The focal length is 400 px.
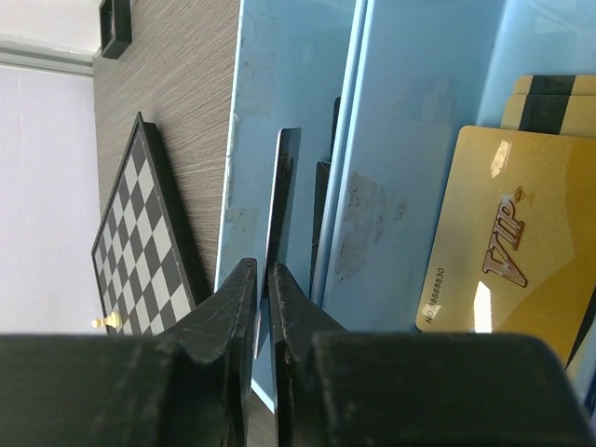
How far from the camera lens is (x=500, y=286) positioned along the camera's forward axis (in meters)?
0.149

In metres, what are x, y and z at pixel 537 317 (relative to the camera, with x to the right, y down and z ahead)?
(0.080, 0.031, 0.140)

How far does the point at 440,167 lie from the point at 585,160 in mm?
45

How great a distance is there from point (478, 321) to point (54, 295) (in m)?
0.714

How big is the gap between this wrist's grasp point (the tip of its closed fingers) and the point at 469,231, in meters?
0.080

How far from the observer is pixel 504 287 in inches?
5.81

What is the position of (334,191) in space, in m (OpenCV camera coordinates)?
(0.011, -0.010, 0.129)

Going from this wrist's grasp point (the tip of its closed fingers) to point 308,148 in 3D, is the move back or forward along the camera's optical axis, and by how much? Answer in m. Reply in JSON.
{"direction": "forward", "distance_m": 0.057}

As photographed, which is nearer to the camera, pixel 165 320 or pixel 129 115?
pixel 165 320

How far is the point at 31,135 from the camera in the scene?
2.095ft

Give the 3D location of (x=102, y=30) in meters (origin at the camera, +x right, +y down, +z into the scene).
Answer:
(-0.257, -0.255, 0.510)

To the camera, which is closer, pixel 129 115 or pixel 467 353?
pixel 467 353

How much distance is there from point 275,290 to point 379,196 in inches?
2.02

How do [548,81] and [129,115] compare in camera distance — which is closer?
[548,81]

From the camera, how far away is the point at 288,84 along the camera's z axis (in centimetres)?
18.9

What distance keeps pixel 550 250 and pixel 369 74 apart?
0.082m

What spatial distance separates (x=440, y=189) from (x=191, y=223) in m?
0.269

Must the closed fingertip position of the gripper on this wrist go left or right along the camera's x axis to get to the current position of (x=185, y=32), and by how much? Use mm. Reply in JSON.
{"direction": "left", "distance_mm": 91}

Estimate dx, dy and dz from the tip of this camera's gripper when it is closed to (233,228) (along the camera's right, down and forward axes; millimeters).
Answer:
(-18, -15, 44)

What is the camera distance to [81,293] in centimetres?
69.4

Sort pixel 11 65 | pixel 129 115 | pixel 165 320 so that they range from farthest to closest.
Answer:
pixel 11 65 → pixel 129 115 → pixel 165 320

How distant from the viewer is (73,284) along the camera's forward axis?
685mm

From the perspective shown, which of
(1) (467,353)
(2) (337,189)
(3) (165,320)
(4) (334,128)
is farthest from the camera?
(3) (165,320)

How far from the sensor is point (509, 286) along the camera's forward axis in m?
0.146

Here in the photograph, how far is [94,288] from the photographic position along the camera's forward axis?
70.5 centimetres

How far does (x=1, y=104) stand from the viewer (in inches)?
24.07

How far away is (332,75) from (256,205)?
0.246 feet
